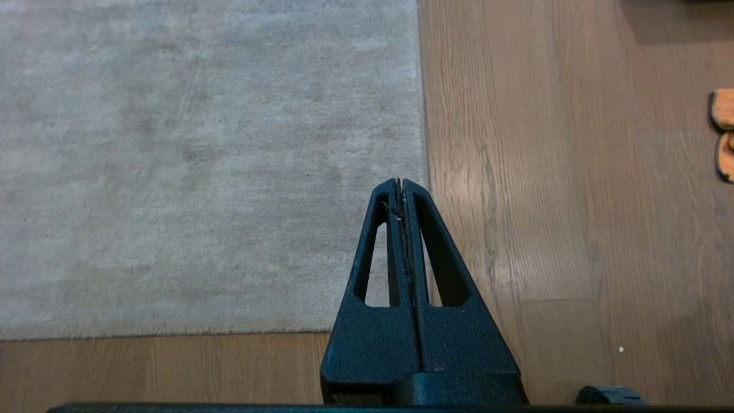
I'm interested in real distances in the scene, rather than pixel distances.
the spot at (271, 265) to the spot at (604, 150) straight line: 0.65m
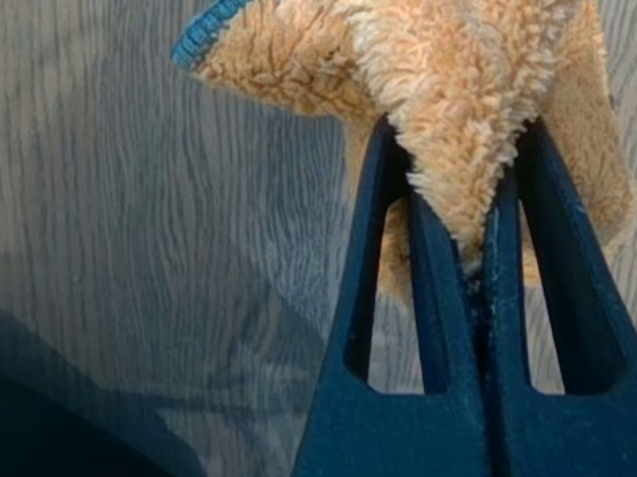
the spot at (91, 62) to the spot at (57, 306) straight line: 0.16m
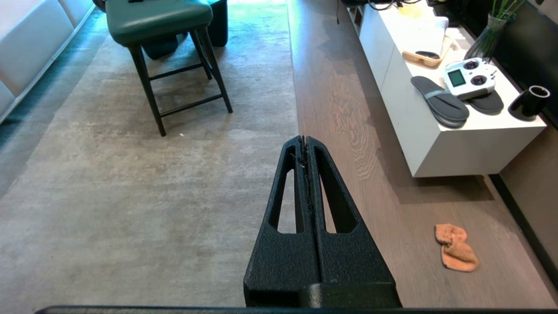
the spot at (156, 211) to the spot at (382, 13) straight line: 1.55m
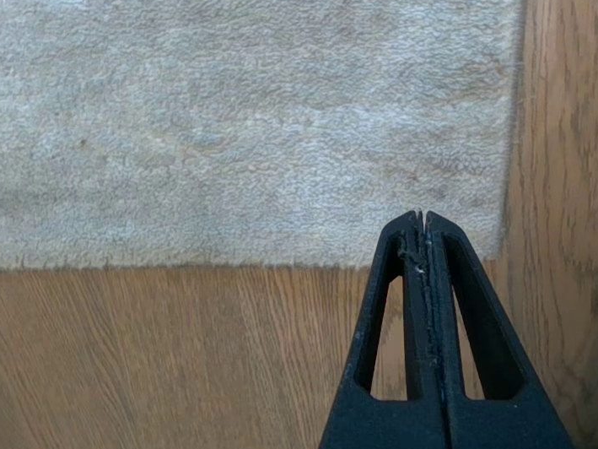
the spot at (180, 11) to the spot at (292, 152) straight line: 0.13m
